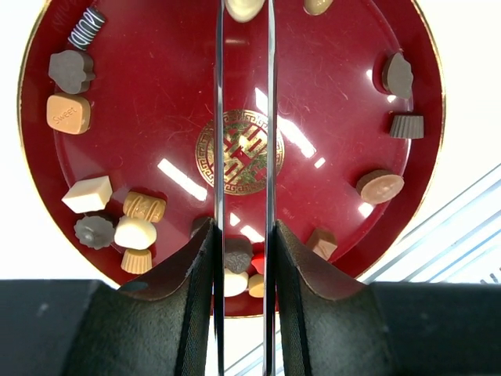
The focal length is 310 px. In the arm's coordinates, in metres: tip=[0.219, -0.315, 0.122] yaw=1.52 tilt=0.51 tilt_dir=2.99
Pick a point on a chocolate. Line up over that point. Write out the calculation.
Chocolate: pixel (380, 186)
Spot straight below the gripper: (237, 164)
Error right in the picture ≈ 0.113 m
Error up in the picture ≈ -0.014 m
Picture right, in the arm's axes = (cos(yaw), sin(yaw)) = (cos(1.52), sin(1.52)) = (0.051, 0.999)
Picture up, in the arm's axes = (-sin(yaw), cos(yaw)) = (-0.999, 0.051)
Move = error right × picture right + error up × picture up = 0.113 × (0.051, 0.999) + (-0.014) × (-0.999, 0.051) = (0.020, 0.112) m
New position = tip + move = (0.219, -0.315) + (0.020, 0.112) = (0.239, -0.203) m
Distance to move = √(0.020² + 0.112²) = 0.114 m
Already lined up (within 0.02 m)? 0.114 ≥ 0.02, so no
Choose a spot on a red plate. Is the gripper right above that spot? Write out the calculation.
Red plate: pixel (150, 95)
Spot straight below the gripper: (237, 164)
Error right in the picture ≈ -0.063 m
Error up in the picture ≈ 0.053 m
Picture right, in the arm's axes = (cos(yaw), sin(yaw)) = (cos(1.52), sin(1.52)) = (0.051, 0.999)
Picture up, in the arm's axes = (-sin(yaw), cos(yaw)) = (-0.999, 0.051)
Move = error right × picture right + error up × picture up = -0.063 × (0.051, 0.999) + 0.053 × (-0.999, 0.051) = (-0.056, -0.060) m
New position = tip + move = (0.219, -0.315) + (-0.056, -0.060) = (0.163, -0.375) m
Distance to move = √((-0.056)² + (-0.060)²) = 0.082 m
Lined up (within 0.02 m)? 0.082 ≥ 0.02, so no
